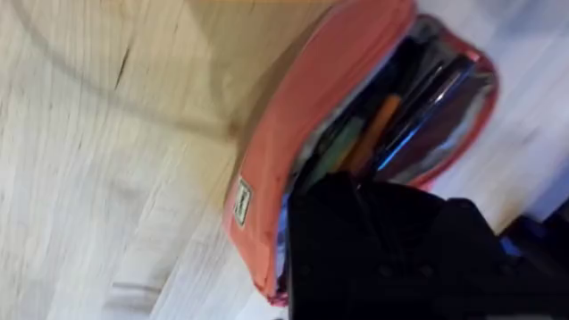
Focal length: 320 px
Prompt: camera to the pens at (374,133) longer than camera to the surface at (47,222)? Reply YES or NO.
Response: NO.

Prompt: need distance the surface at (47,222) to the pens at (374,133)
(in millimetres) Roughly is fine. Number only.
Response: 266

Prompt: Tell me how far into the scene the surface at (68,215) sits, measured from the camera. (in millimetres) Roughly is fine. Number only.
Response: 263

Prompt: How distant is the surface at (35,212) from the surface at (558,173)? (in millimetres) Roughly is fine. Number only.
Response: 488

